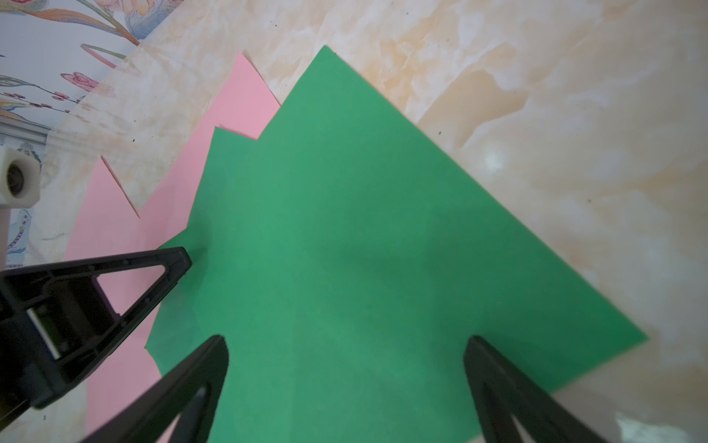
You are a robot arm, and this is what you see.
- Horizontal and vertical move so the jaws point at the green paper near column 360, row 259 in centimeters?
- 0.6 centimetres right, 1.3 centimetres up
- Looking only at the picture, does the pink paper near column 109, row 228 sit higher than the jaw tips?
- yes
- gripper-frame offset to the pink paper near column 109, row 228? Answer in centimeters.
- 28.2 centimetres left, 5.8 centimetres down, 18.8 centimetres forward
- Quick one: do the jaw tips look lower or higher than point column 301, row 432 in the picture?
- higher
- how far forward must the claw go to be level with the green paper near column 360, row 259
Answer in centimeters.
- 3.9 centimetres
